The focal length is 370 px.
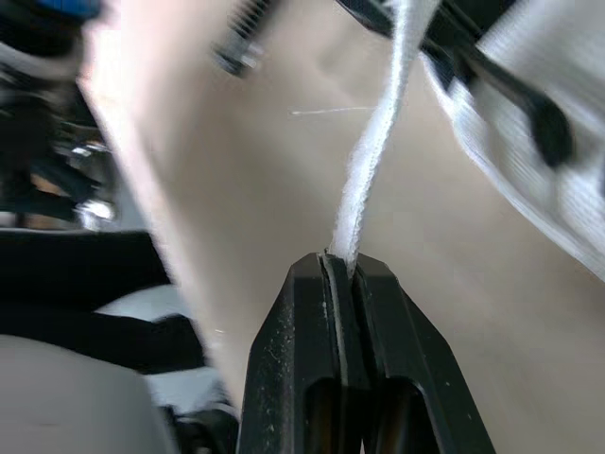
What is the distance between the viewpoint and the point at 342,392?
0.057m

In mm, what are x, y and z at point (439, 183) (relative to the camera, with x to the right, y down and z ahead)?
(46, -15, 122)

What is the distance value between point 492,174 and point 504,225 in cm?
1.5

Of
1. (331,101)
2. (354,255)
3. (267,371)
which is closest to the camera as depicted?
(267,371)

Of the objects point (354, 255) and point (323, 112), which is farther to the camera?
point (323, 112)

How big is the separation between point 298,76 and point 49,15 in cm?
12.2

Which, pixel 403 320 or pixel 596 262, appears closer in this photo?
pixel 403 320

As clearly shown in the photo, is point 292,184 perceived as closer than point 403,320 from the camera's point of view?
No

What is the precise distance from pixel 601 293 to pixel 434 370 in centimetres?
5.8

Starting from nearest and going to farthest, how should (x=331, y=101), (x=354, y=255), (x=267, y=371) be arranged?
(x=267, y=371), (x=354, y=255), (x=331, y=101)

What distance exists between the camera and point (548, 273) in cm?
9.6

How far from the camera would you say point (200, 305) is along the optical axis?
0.643 feet

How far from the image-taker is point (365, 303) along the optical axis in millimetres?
69

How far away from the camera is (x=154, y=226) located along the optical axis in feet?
0.802

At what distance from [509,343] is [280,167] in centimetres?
11.9

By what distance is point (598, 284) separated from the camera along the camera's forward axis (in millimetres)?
88

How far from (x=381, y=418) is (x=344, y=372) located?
1.0 centimetres

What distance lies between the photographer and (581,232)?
0.288 feet

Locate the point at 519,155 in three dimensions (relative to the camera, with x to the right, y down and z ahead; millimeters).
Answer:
(57, -19, 95)

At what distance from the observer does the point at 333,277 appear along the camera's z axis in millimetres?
75

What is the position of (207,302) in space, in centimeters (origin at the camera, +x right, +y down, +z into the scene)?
(-4.9, 3.9, 19.3)

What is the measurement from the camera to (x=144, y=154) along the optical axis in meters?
0.279

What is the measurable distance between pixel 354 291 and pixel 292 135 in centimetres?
11.7
